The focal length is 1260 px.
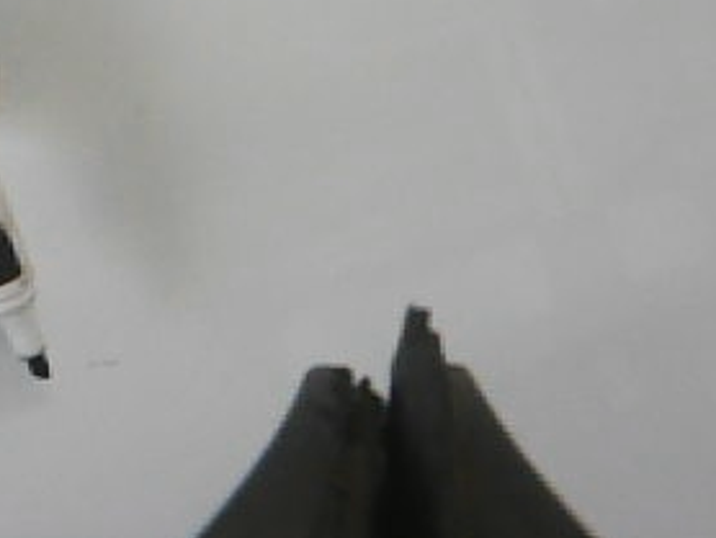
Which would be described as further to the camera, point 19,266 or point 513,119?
point 513,119

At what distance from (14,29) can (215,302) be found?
0.299 feet

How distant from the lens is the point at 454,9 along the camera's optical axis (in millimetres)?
329

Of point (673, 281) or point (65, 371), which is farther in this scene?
point (673, 281)

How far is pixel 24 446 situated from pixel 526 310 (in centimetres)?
14.7

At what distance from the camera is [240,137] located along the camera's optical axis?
33.1 cm

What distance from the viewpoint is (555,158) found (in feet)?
1.17

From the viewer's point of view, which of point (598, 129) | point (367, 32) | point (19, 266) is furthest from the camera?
point (598, 129)

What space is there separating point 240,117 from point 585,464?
0.532 ft

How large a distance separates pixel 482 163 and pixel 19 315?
130 mm

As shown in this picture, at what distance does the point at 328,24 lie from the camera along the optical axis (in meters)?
0.32

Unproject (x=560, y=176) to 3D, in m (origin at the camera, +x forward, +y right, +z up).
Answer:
(0.358, 0.058, 0.026)

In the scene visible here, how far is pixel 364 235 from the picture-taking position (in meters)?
0.35

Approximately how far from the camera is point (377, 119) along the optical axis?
33.7cm

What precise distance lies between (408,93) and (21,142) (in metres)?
0.10

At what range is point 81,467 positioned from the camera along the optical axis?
360 mm

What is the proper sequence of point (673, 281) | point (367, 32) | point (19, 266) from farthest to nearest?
point (673, 281) > point (367, 32) > point (19, 266)

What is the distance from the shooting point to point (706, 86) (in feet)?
1.17

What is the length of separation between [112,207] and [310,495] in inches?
9.56

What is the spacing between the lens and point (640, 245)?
37.4cm

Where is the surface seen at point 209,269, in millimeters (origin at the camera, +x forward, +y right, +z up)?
(344, -40, 0)

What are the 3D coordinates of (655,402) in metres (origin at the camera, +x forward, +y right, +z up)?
(0.399, 0.094, -0.042)
